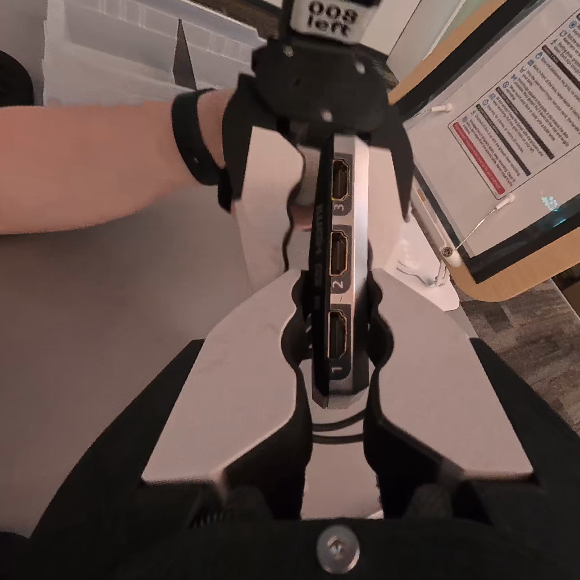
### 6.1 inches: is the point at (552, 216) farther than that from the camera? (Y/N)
Y

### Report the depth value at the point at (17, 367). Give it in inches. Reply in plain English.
The point at (17, 367) appears at a camera distance of 12.7 inches.

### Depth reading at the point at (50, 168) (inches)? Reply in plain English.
Relative to the camera, the point at (50, 168) sits at a depth of 12.1 inches.

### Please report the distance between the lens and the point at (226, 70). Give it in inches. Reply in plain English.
The point at (226, 70) has a depth from the camera of 24.5 inches.

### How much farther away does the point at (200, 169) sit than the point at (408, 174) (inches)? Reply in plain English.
With the point at (408, 174) set to zero depth, the point at (200, 169) sits at 4.2 inches.

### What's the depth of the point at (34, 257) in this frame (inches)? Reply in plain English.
The point at (34, 257) has a depth from the camera of 14.8 inches.

